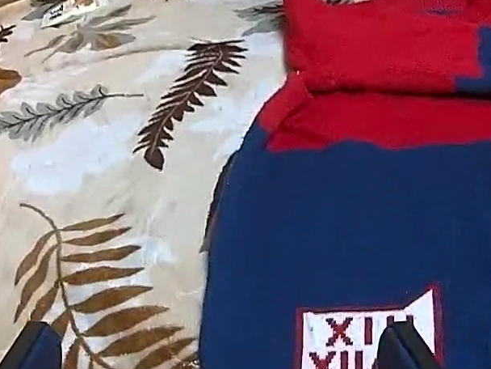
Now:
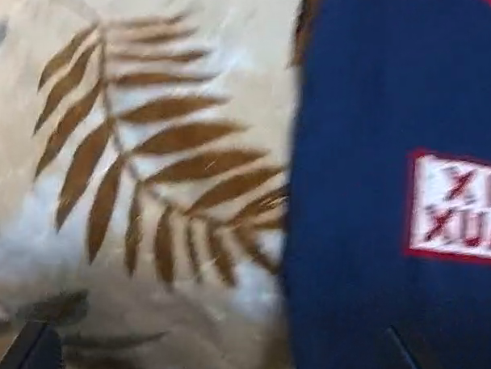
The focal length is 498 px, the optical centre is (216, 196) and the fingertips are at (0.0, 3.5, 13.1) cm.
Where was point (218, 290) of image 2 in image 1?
out of view
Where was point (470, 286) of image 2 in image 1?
out of view
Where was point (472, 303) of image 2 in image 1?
out of view
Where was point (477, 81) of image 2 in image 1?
[361, 232]
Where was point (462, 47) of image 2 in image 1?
[350, 203]
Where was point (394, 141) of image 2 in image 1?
[285, 301]
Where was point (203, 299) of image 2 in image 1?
out of view
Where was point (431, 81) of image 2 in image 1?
[318, 243]
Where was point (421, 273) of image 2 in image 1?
out of view
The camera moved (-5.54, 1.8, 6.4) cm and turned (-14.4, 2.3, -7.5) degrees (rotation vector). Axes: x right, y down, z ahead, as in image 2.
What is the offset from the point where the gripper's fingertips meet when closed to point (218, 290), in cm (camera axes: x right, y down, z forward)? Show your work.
Same point in image 1: out of view, so can't triangulate
Estimated depth ≈ 21.7 cm
Right of the camera = (x - centre x) * depth / focal length = (218 - 216) * 21.7 / 498 = 0.1 cm
Down from the camera = (y - centre y) * depth / focal length = (290 - 196) * 21.7 / 498 = 4.1 cm
Offset = (right, down, depth) - fingertips = (0.1, 4.1, 21.7) - (0.0, 3.5, 13.1) = (0.1, 0.6, 8.6) cm
Between the fingers? no
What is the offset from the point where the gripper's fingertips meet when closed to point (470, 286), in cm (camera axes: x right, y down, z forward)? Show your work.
Same point in image 1: out of view, so can't triangulate
Estimated depth ≈ 18.2 cm
Right of the camera ≈ 10.4 cm
Down from the camera ≈ 3.6 cm
Offset = (right, down, depth) - fingertips = (10.4, 3.6, 18.2) - (0.0, 3.5, 13.1) = (10.4, 0.1, 5.1) cm
Between the fingers? no
